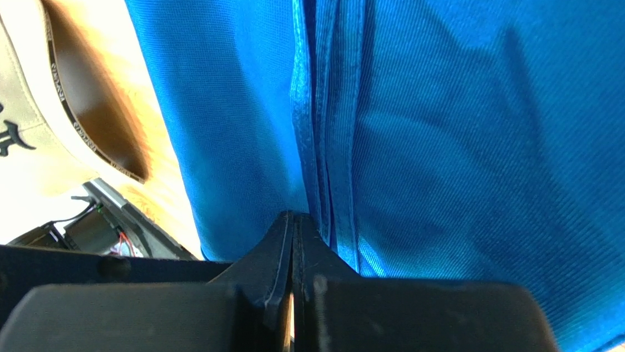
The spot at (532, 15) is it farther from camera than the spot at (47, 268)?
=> Nope
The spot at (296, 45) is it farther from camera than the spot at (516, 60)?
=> Yep
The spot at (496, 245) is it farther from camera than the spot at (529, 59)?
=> Yep
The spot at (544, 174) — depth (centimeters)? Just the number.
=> 7.5
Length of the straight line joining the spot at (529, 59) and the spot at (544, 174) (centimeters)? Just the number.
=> 2.4
